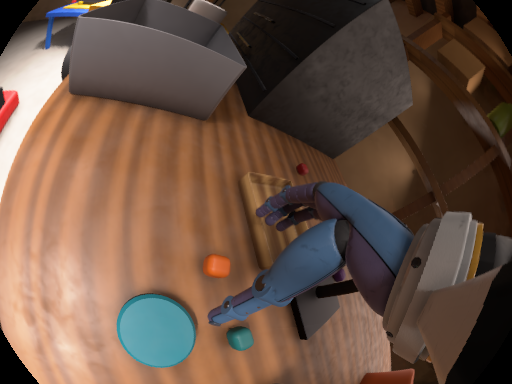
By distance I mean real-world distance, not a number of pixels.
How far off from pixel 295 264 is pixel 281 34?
2.067ft

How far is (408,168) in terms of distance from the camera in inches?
40.30

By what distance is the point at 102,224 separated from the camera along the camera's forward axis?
14.8cm

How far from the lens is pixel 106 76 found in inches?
6.53

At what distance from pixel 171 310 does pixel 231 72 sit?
358mm

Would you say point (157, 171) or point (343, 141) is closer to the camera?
point (157, 171)

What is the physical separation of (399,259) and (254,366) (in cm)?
27.0

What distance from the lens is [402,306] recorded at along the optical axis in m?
0.034

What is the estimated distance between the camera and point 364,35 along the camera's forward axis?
25.6 cm

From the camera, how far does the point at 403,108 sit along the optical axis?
54.9cm

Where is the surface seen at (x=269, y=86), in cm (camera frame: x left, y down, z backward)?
(-3.7, -29.1, -42.0)

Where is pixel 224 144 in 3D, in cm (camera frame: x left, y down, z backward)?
(6.7, -10.0, -35.6)

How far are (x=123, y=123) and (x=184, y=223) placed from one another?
20.0 centimetres

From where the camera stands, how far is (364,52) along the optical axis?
0.308m

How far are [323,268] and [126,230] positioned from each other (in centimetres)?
21.1

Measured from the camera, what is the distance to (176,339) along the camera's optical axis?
0.125 meters

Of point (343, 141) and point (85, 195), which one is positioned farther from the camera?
point (343, 141)

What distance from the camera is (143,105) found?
0.254 metres

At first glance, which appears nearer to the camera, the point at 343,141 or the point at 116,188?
the point at 116,188

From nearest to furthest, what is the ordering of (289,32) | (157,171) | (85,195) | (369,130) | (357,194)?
(357,194), (85,195), (157,171), (289,32), (369,130)

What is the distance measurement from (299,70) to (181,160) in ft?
1.193

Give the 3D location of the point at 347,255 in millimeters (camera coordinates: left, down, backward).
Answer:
(-42, 29, -69)

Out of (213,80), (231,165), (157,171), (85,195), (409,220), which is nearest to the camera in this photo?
(85,195)
